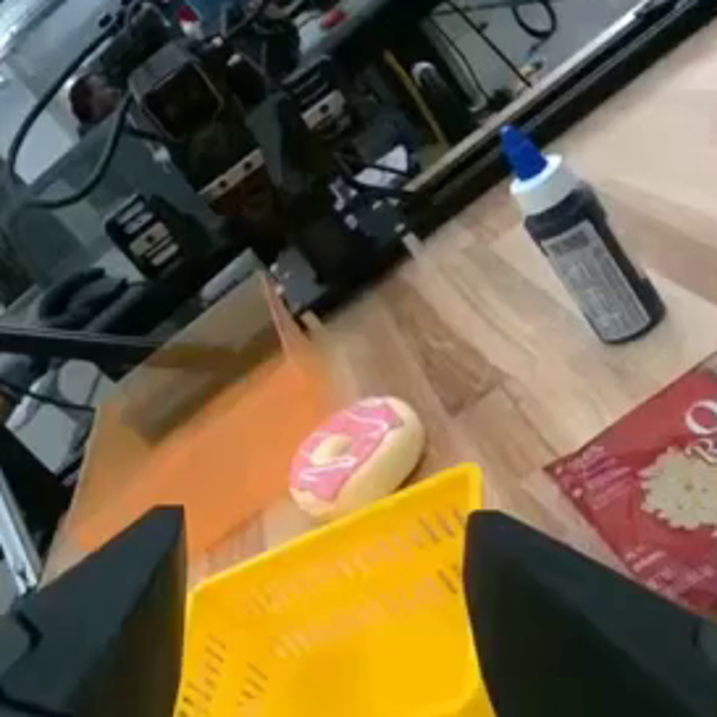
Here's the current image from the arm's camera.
how far the bottle at (618, 300) from the donut at (361, 450)

14.8 centimeters

How long is the bottle at (618, 300) at its longest point?

12.2 centimeters

